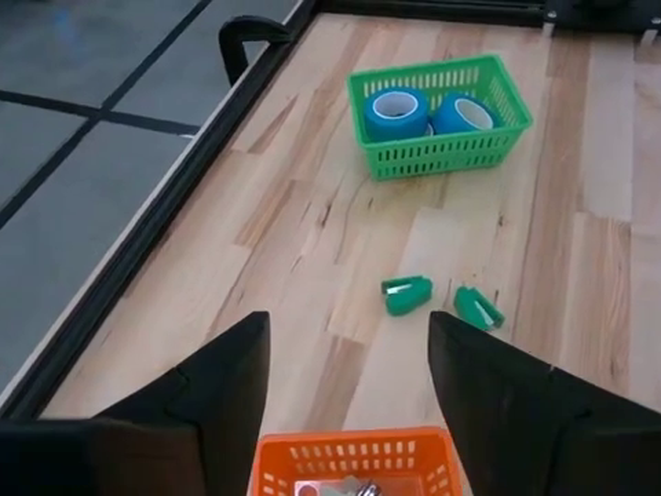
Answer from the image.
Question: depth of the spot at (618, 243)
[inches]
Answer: about 14.8 in

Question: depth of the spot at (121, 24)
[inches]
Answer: about 99.8 in

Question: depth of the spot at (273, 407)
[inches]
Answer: about 12.8 in

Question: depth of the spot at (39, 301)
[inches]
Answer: about 56.8 in

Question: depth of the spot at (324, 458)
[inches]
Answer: about 10.5 in

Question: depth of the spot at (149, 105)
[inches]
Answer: about 80.1 in

